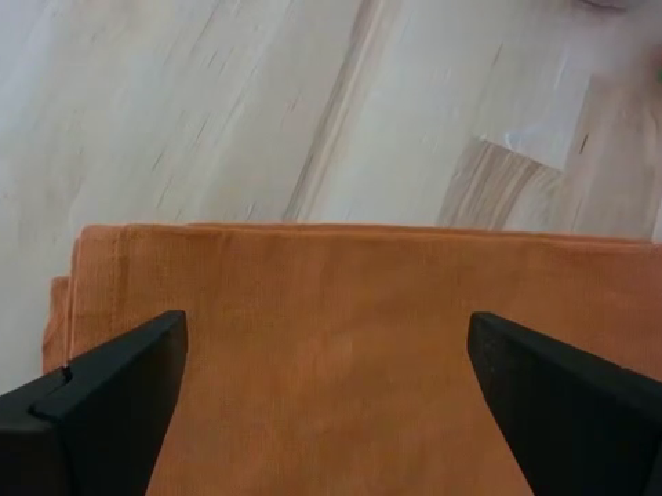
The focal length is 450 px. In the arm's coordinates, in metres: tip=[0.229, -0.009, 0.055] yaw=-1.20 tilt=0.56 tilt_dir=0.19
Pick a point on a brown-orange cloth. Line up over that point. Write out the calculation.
Brown-orange cloth: pixel (368, 317)
Spot straight below the gripper: (303, 333)
Gap right in the image ≈ 0.024 m
Gap up in the image ≈ 0.006 m
Image right, in the arm's axes = (cos(yaw), sin(yaw)) = (cos(-1.20), sin(-1.20)) = (0.362, -0.932)
Image up, in the arm's axes = (-sin(yaw), cos(yaw)) = (0.932, 0.362)
Move = gap right × image right + gap up × image up = 0.024 × (0.362, -0.932) + 0.006 × (0.932, 0.362) = (0.014, -0.020) m
Target = tip + move = (0.229, -0.009) + (0.014, -0.020) = (0.243, -0.029) m
Distance to move = √(0.014² + (-0.020)²) = 0.024 m
Lined up before moving (within 0.02 m)? 0.024 ≥ 0.02, so no
